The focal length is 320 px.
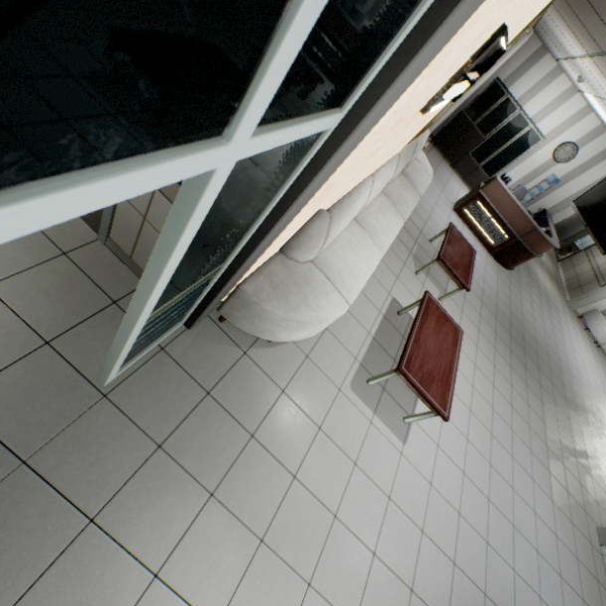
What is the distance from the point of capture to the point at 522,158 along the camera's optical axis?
9924 millimetres

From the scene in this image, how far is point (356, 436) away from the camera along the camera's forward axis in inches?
125

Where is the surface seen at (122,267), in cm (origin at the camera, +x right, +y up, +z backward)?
(-146, 29, -257)

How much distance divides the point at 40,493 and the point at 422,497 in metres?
3.30

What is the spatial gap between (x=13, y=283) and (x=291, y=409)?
226 cm

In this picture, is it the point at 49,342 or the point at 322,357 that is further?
the point at 322,357

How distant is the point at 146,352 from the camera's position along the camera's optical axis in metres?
2.31

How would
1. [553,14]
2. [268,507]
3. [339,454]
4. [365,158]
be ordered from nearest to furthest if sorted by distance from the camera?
[268,507]
[365,158]
[339,454]
[553,14]

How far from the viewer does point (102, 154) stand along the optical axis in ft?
1.58

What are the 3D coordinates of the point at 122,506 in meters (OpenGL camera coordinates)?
(-1.09, -1.23, -1.90)

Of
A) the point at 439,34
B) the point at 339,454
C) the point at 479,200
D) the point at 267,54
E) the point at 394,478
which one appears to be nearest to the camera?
the point at 267,54

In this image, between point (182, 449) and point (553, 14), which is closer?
point (182, 449)

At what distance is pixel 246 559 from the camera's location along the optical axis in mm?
2143

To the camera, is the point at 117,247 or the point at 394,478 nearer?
the point at 117,247

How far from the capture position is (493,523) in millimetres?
3791

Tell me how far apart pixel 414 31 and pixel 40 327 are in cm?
254

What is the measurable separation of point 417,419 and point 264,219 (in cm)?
295

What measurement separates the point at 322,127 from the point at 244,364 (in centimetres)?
213

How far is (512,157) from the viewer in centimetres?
958

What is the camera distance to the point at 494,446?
15.0ft

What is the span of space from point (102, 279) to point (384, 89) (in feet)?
7.61

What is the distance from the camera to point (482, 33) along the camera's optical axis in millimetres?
1951

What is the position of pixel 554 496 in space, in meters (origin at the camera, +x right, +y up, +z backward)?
(3.90, -3.00, -4.89)
